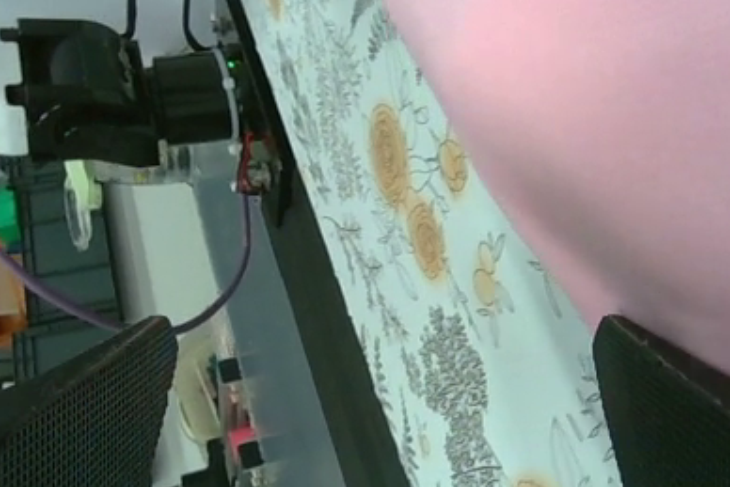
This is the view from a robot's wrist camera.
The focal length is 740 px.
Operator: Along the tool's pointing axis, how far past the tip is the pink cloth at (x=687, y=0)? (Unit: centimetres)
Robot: The pink cloth at (x=687, y=0) is 0.8 cm ahead.
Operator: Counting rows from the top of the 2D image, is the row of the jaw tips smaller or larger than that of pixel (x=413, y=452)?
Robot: The row number is smaller for the jaw tips.
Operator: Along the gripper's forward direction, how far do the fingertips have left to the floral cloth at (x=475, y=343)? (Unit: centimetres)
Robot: That'd be 4.5 cm.
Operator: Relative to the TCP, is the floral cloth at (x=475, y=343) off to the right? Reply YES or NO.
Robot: YES.
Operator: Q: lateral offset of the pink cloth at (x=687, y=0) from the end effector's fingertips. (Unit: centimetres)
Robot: From here, 4.2 cm to the right.
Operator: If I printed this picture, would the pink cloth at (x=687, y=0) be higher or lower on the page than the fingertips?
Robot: The pink cloth at (x=687, y=0) is higher in the picture.
